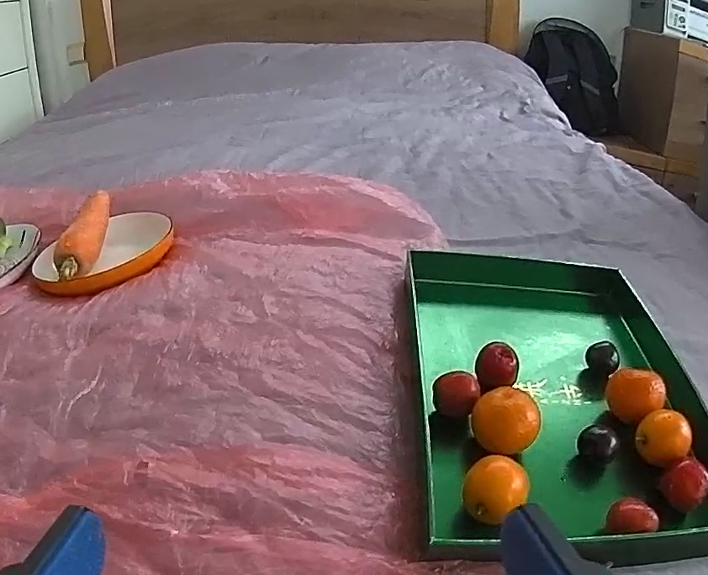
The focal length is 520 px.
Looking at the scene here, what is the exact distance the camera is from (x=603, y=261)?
0.54 metres

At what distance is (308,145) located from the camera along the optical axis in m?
0.89

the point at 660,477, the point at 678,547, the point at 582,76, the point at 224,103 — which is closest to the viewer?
the point at 678,547

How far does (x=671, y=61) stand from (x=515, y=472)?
67.32 inches

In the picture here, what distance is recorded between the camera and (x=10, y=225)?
604 millimetres

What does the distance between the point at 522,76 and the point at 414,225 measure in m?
1.15

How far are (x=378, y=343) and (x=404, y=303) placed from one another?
0.07 m

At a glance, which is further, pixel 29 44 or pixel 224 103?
pixel 29 44

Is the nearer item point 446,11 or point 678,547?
point 678,547

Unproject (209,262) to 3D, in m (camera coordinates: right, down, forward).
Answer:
(-0.141, -0.026, 0.498)

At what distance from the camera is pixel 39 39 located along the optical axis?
1.63 metres

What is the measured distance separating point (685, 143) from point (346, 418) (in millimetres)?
1709

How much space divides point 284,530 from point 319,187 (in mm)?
413

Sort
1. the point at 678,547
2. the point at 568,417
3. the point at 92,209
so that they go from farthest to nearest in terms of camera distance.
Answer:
the point at 92,209 → the point at 568,417 → the point at 678,547

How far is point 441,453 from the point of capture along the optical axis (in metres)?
0.31

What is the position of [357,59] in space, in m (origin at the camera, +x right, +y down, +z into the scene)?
(0.023, -0.656, 1.386)

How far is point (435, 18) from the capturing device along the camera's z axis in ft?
5.30

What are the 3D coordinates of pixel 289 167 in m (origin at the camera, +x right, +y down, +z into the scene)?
(-0.095, -0.186, 0.780)

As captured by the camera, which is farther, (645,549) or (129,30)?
(129,30)

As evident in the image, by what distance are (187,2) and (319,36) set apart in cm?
48.8

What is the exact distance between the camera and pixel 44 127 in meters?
1.20

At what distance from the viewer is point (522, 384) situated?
369 mm

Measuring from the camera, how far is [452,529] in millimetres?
260
